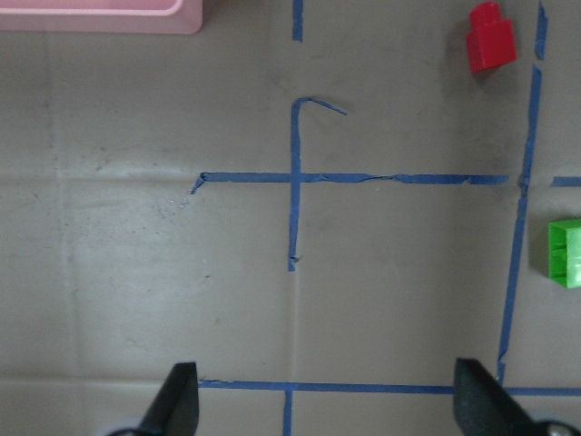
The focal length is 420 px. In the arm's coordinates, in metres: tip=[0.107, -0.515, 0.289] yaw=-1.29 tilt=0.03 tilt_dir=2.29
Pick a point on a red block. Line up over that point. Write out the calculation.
Red block: pixel (490, 37)
Spot straight below the gripper: (310, 238)
Error right in the image ≈ 0.166 m
Error up in the image ≈ 0.188 m
Image right, in the arm's axes = (cos(yaw), sin(yaw)) = (cos(-1.29), sin(-1.29)) = (0.277, -0.961)
Image up, in the arm's axes = (-sin(yaw), cos(yaw)) = (0.961, 0.277)
Move = error right × image right + error up × image up = 0.166 × (0.277, -0.961) + 0.188 × (0.961, 0.277) = (0.227, -0.107) m
Target = tip + move = (0.107, -0.515) + (0.227, -0.107) = (0.334, -0.622) m
Length of the move = √(0.227² + (-0.107)²) = 0.251 m
Lined up before the move (within 0.02 m)? 0.251 ≥ 0.02, so no
